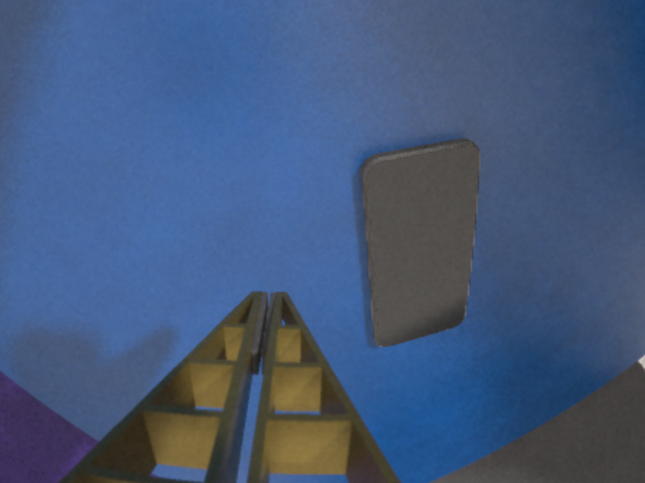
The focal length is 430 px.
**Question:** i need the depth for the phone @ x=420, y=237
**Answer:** 24.2 centimetres

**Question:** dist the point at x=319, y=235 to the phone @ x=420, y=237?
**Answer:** 5.8 centimetres

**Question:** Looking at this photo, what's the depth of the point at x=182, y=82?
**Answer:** 17.6 centimetres

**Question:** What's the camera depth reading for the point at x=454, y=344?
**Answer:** 32.0 centimetres

